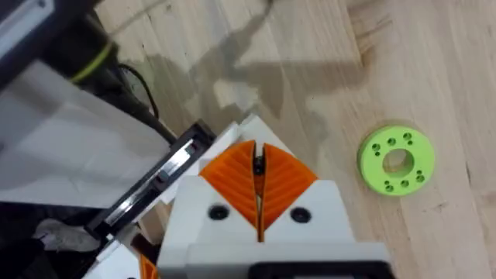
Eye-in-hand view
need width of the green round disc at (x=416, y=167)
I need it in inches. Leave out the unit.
3.5
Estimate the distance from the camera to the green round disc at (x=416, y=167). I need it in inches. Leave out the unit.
13.6
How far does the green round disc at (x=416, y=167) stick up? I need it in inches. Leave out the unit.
0.8
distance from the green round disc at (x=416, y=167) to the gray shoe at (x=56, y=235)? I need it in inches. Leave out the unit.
59.7
